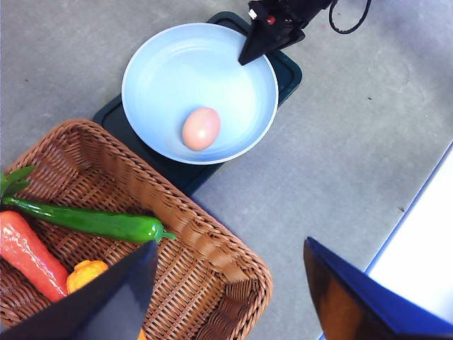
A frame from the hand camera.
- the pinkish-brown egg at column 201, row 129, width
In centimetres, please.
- approximately 4.8 centimetres
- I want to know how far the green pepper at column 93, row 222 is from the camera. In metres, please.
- approximately 0.355 metres
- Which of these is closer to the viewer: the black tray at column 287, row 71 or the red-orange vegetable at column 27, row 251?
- the red-orange vegetable
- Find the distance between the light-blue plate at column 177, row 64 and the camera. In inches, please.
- approximately 18.0 inches
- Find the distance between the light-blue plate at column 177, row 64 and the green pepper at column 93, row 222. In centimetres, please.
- approximately 24.4 centimetres
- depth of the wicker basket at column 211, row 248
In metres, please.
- approximately 0.356 metres
